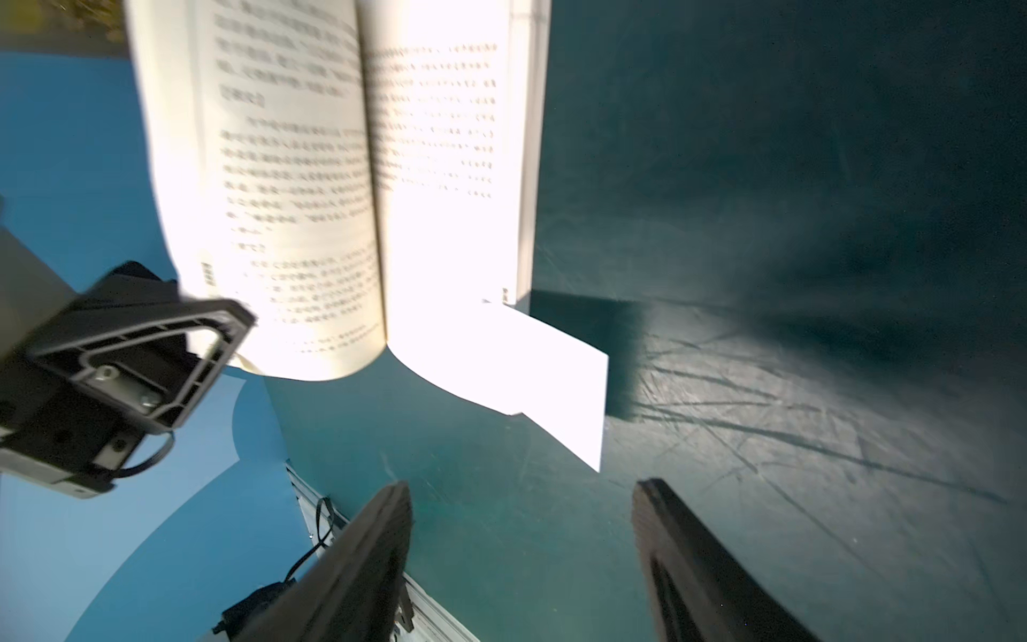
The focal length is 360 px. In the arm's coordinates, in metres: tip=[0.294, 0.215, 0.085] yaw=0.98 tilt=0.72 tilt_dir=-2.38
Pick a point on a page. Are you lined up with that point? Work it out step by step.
Page: at (247, 70)
Where the gripper would land if lowered straight down: (640, 399)
Offset right in the image ≈ -0.138 m
Offset up in the image ≈ 0.116 m
Image right, in the arm's axes = (cos(yaw), sin(yaw)) = (cos(0.98), sin(0.98)) = (0.557, 0.830)
Image up, in the arm's axes = (-sin(yaw), cos(yaw)) = (-0.830, 0.557)
Move = offset right × image right + offset up × image up = -0.138 × (0.557, 0.830) + 0.116 × (-0.830, 0.557) = (-0.173, -0.050) m
New position = tip + move = (0.294, 0.215) + (-0.173, -0.050) = (0.121, 0.165) m
Distance to move = √((-0.173)² + (-0.050)²) = 0.180 m
Lined up (within 0.02 m)? 0.180 ≥ 0.02, so no
